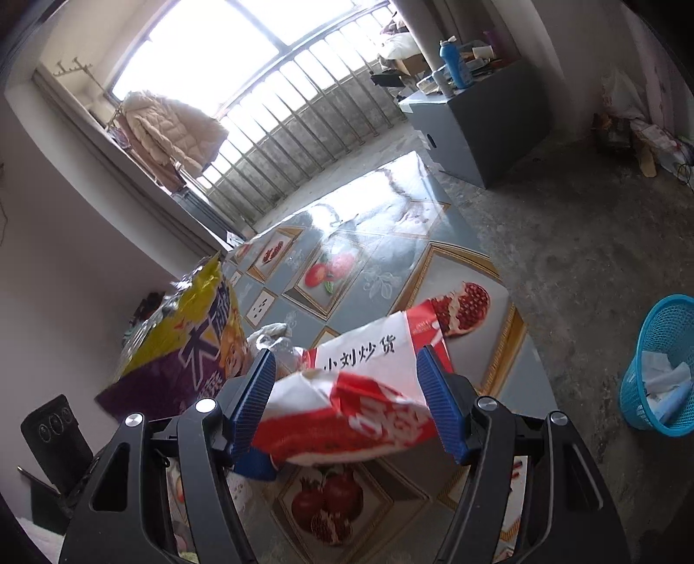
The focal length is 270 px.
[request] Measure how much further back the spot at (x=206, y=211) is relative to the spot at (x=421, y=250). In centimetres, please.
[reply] by 142.5 cm
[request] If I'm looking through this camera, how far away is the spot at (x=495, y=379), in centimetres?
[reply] Maybe 16.5 cm.
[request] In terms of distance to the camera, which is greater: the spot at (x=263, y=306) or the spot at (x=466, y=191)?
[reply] The spot at (x=466, y=191) sits farther back.
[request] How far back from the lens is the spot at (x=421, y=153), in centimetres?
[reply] Depth: 139.4 cm.
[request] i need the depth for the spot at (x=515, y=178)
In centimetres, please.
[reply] Looks like 85.7 cm.
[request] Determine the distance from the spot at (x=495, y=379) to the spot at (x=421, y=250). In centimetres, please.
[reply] Just about 16.5 cm.
